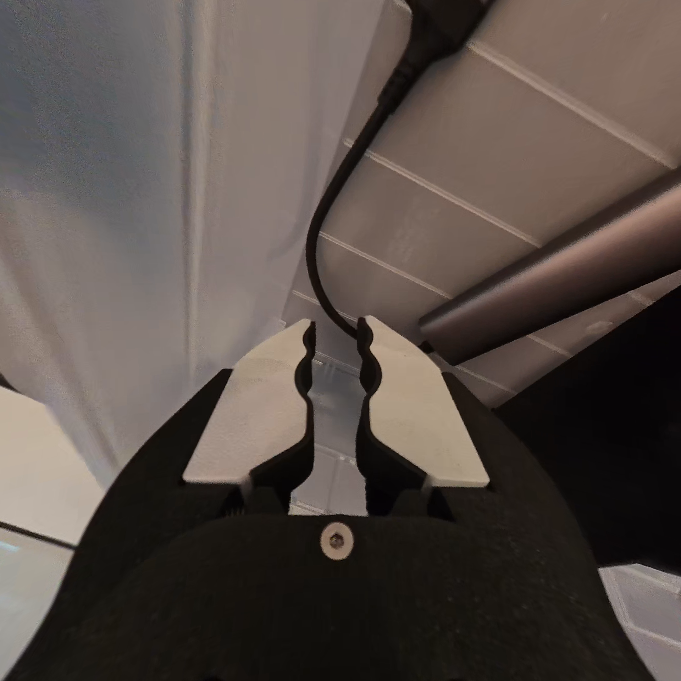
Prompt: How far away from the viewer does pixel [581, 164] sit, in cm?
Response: 9.1 centimetres from the camera.

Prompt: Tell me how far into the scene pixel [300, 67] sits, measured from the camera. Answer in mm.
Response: Approximately 90 millimetres.

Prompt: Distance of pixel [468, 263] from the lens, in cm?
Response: About 11.9 centimetres from the camera.

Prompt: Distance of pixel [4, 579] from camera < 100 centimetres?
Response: no

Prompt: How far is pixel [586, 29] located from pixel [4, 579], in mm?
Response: Best guess: 2901 millimetres.

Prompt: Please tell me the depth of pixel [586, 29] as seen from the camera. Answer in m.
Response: Somewhere near 0.073 metres.

